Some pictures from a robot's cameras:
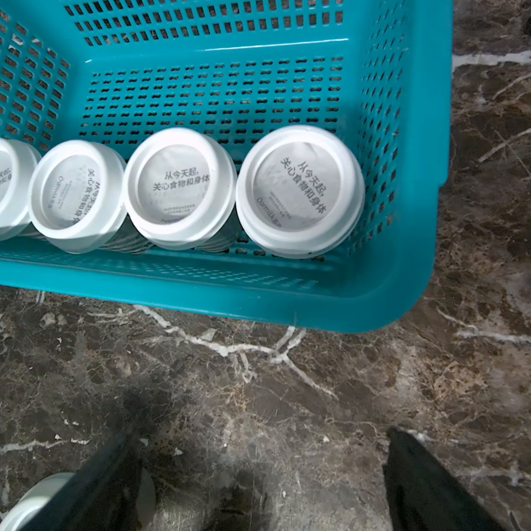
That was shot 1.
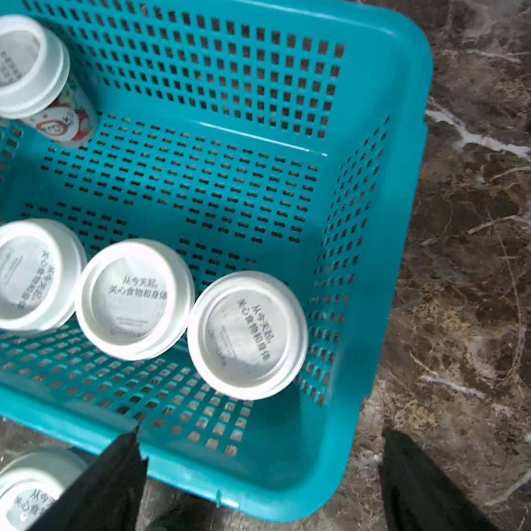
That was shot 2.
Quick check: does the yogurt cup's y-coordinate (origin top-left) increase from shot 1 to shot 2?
yes
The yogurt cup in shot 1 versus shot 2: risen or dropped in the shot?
risen
